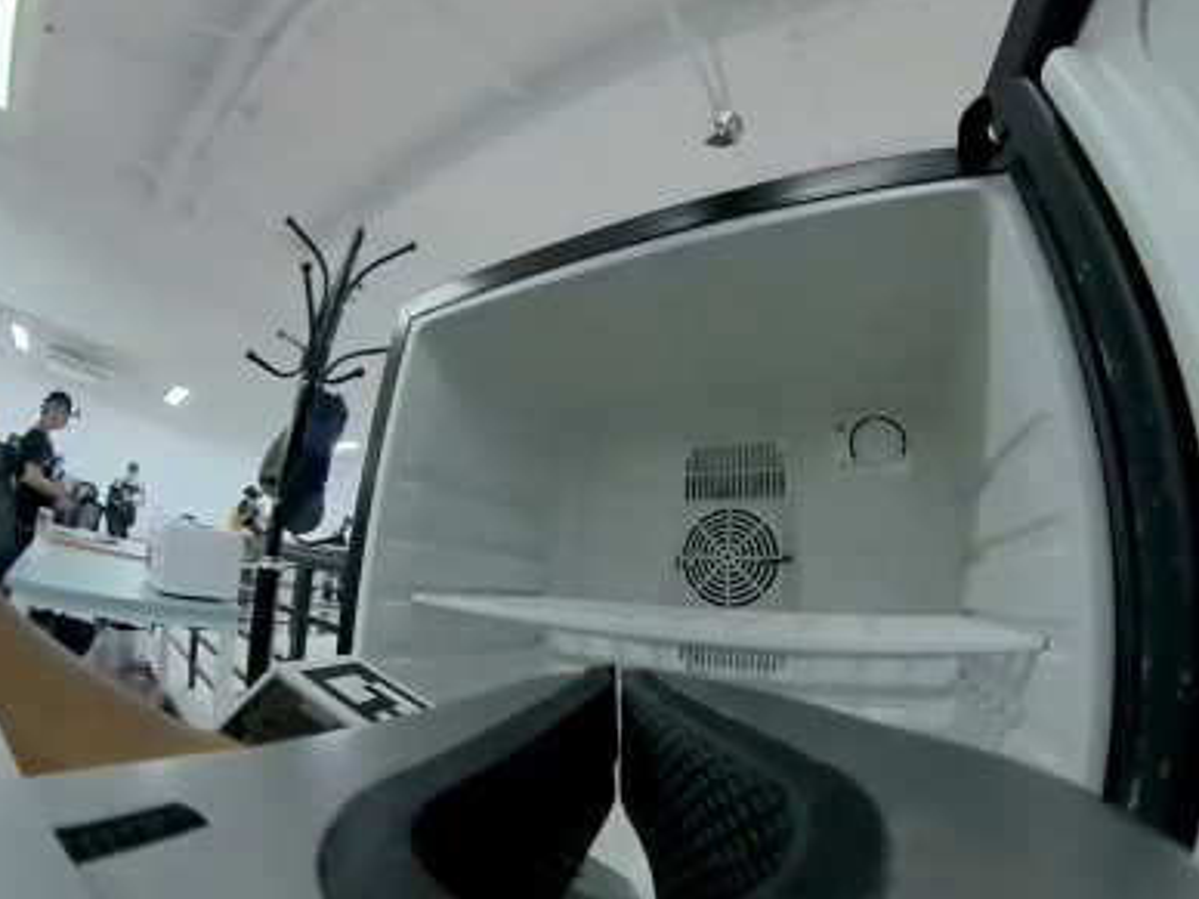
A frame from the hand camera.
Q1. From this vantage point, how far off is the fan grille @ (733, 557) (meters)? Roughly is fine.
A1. Looks like 0.39 m.

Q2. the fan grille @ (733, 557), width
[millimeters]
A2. Roughly 86 mm.

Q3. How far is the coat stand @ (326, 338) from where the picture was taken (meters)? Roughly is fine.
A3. Close to 1.01 m.

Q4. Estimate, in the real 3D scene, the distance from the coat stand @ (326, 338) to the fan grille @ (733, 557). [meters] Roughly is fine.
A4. 1.07 m

